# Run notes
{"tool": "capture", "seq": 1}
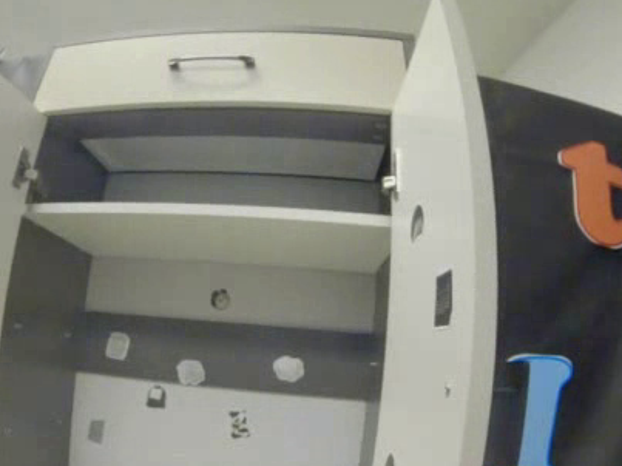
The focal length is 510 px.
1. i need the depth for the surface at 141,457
72.3 cm.
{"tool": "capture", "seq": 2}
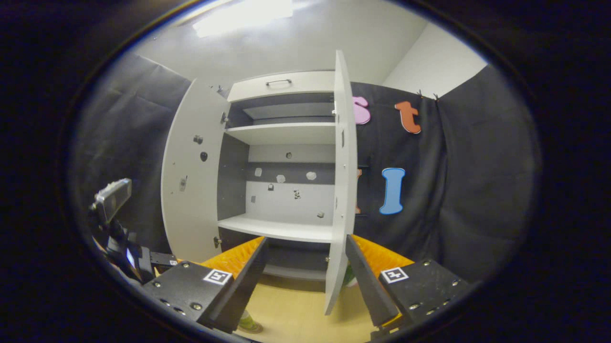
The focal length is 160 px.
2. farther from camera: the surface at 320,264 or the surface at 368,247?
The surface at 320,264.
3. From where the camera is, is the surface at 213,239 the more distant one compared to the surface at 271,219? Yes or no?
No.
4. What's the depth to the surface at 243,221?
64.9 cm.
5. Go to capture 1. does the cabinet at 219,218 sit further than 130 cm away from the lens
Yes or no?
No.
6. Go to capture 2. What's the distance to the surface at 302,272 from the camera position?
56.8 cm.
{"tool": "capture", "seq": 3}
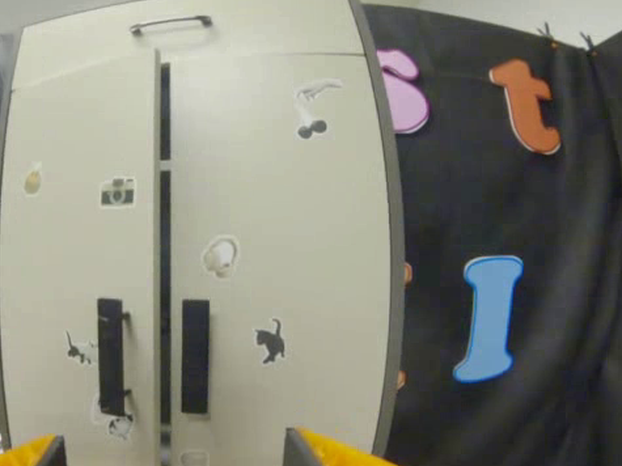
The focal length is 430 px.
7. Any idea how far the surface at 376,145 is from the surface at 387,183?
5.2 cm.
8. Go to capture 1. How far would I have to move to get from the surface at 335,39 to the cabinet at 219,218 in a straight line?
35.0 cm.
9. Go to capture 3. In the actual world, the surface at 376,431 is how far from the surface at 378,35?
93.9 cm.
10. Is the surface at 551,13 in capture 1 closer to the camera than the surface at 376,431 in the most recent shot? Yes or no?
No.
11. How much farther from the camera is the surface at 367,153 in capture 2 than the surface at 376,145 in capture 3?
34.3 cm.
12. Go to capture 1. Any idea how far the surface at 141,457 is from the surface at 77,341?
25.9 cm.
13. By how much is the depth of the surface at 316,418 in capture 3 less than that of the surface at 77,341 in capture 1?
31.6 cm.
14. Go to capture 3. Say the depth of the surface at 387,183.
49.2 cm.
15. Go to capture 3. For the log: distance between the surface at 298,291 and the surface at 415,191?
53.2 cm.
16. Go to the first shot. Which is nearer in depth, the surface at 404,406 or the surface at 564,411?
The surface at 404,406.
